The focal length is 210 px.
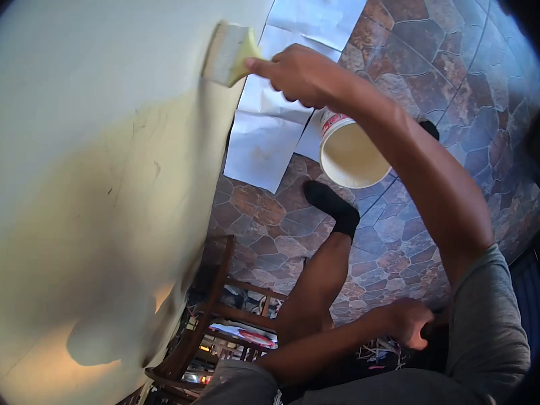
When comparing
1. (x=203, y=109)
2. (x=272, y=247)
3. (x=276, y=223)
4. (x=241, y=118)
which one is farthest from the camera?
(x=272, y=247)

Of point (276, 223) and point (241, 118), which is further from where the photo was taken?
point (276, 223)

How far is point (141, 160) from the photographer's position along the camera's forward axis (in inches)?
8.99

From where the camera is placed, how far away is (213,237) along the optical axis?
112.0 cm

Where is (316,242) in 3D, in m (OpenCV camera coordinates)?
(0.219, 0.184, 0.945)

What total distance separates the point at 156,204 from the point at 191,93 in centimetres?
20.3

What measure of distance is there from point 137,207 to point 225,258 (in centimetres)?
72.4

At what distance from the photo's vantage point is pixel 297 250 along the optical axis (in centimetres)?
103.7

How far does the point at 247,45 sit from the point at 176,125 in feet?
0.528

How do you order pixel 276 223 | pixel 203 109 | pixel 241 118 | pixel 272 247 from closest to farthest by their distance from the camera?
pixel 203 109 → pixel 241 118 → pixel 276 223 → pixel 272 247

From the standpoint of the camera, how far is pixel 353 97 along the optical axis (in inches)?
6.27

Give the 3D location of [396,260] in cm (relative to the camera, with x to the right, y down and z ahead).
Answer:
(70.0, 31.4, 95.4)

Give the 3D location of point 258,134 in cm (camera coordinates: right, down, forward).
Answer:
(-3.4, -21.4, 63.0)

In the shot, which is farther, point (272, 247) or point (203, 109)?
point (272, 247)

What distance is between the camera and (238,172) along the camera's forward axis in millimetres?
761

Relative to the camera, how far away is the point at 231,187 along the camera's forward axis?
0.832 meters

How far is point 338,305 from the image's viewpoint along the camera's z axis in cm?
145.4

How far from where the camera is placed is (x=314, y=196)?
726mm

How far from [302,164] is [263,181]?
6.42 inches

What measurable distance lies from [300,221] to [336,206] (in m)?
0.214

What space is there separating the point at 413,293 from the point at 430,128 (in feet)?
4.171

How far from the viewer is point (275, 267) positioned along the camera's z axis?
1191mm
